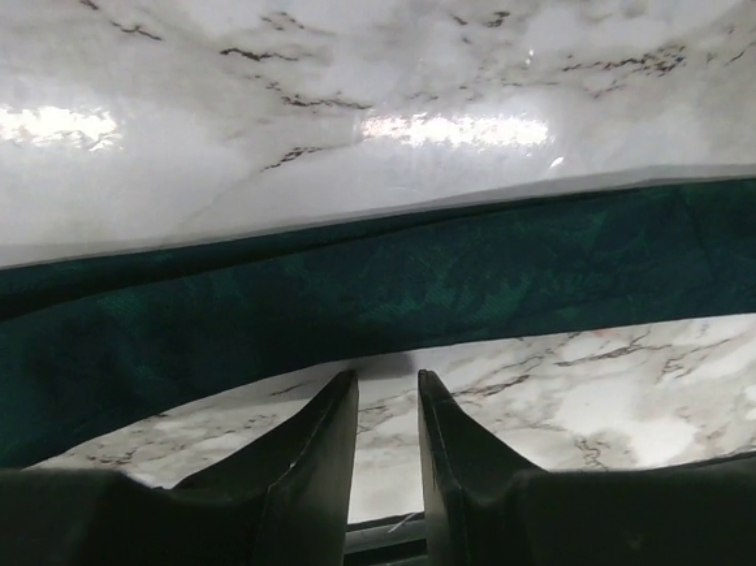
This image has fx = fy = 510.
Query: How far do I shift left or right to line up with the green cloth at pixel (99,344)? Measure in cm.
Result: 5.7cm to the left
Query: How far does the green cloth lie from the point of view of this shot? Measure in cm.
Result: 10.4cm
